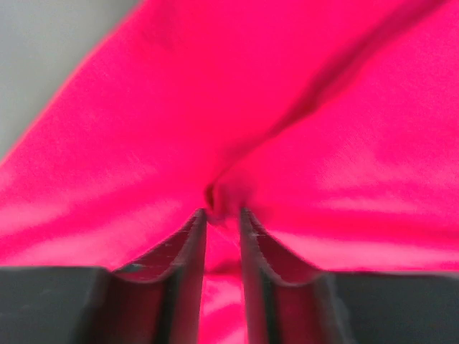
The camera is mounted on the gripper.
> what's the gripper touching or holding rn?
a fold of bright fabric
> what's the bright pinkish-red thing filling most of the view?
a piece of cloth
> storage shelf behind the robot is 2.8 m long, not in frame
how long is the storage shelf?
2.8 m
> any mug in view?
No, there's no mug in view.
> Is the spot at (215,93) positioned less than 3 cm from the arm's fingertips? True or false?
false
